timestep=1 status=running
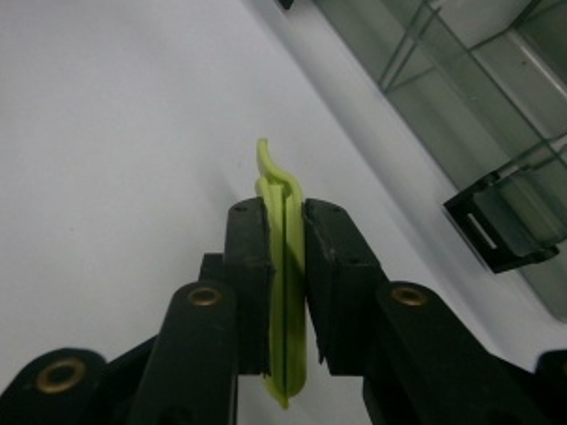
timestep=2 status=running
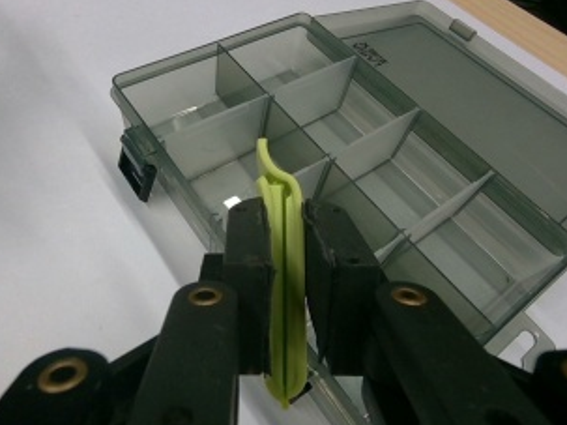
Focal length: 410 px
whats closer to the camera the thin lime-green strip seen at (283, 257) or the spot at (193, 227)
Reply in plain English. Comparing the thin lime-green strip seen at (283, 257) with the spot at (193, 227), the nearer to the camera is the thin lime-green strip seen at (283, 257).
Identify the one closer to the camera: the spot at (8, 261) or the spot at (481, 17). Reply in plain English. Between the spot at (8, 261) and the spot at (481, 17), the one more in the foreground is the spot at (8, 261).
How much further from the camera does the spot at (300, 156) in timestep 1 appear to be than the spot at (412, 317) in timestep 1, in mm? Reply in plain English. Relative to the spot at (412, 317) in timestep 1, the spot at (300, 156) in timestep 1 is further back by 76 mm.
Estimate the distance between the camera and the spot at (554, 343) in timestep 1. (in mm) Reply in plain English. The depth of the spot at (554, 343) in timestep 1 is 132 mm.
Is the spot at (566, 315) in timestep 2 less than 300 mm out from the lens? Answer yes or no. Yes.
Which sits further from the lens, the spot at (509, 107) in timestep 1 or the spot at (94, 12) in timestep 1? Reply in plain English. Of the spot at (94, 12) in timestep 1 and the spot at (509, 107) in timestep 1, the camera is farther from the spot at (94, 12) in timestep 1.
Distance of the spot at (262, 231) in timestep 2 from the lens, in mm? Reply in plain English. From the lens, the spot at (262, 231) in timestep 2 is about 82 mm away.
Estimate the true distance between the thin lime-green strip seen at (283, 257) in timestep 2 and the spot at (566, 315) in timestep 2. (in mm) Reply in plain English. The 3D distance between the thin lime-green strip seen at (283, 257) in timestep 2 and the spot at (566, 315) in timestep 2 comes to 193 mm.
